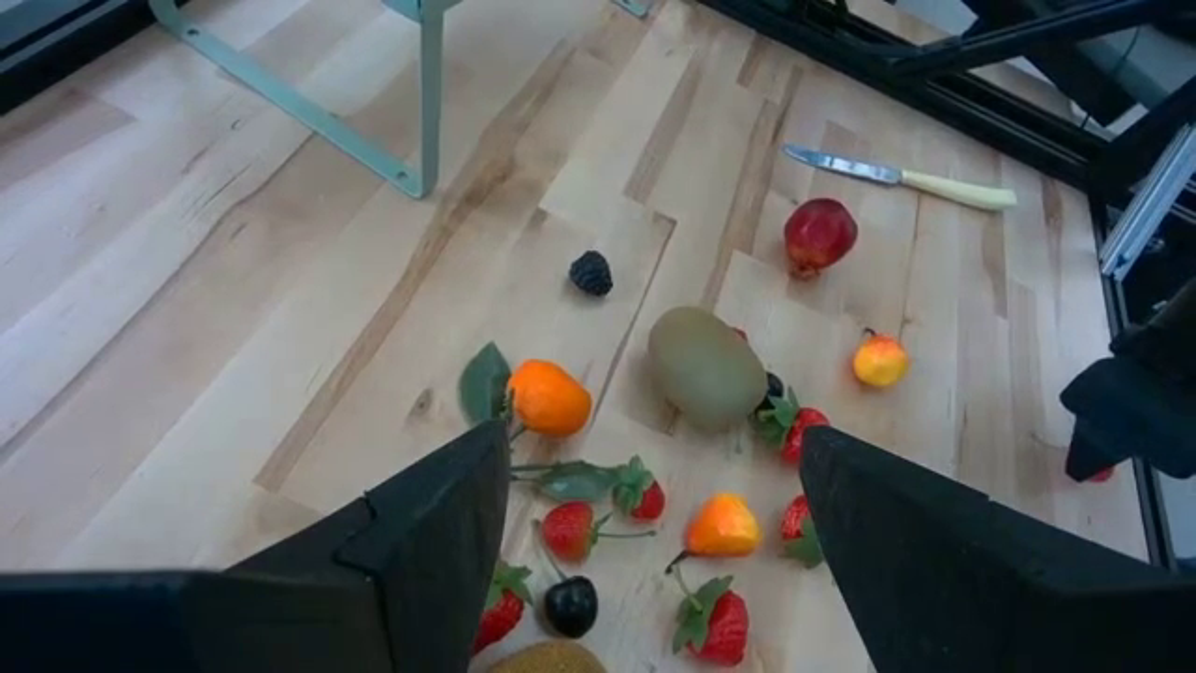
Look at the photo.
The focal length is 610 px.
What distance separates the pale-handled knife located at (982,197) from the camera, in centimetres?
51.4 cm.
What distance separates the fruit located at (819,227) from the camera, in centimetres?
40.3 cm.
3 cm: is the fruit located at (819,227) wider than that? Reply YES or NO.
YES.
